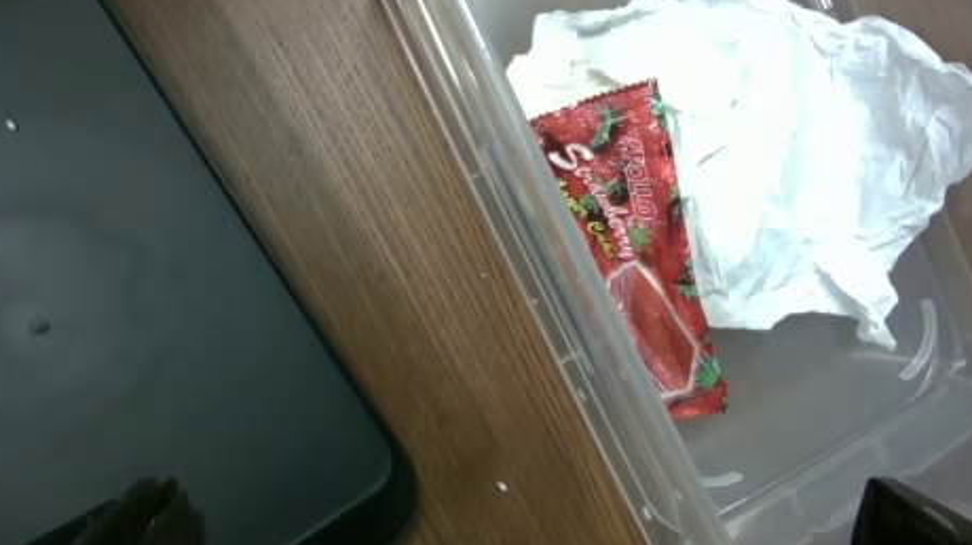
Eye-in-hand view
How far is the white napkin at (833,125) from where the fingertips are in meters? About 0.254 meters
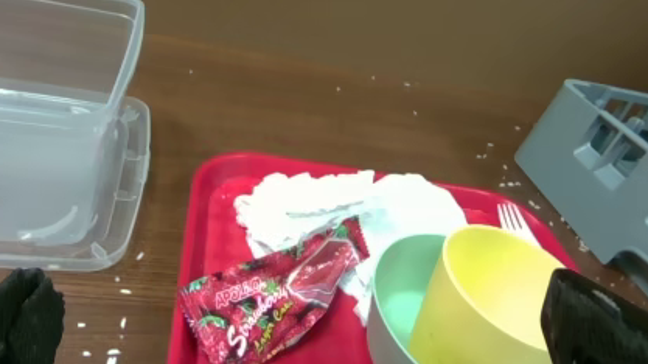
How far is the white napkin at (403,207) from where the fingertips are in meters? About 0.288 meters
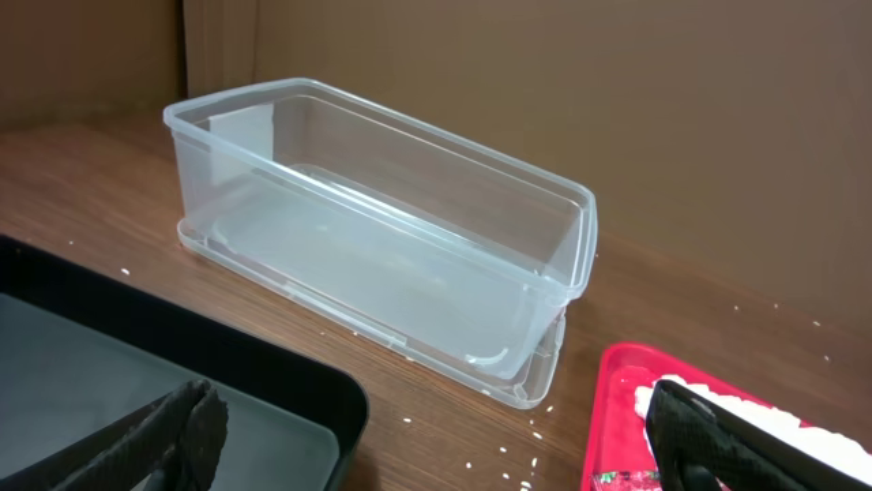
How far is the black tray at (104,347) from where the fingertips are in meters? About 0.264 meters
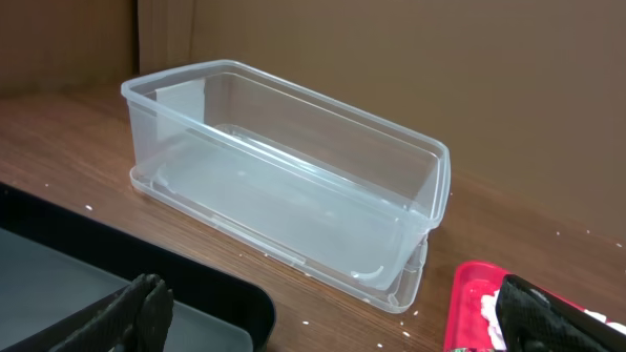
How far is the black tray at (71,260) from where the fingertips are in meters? About 0.274 meters
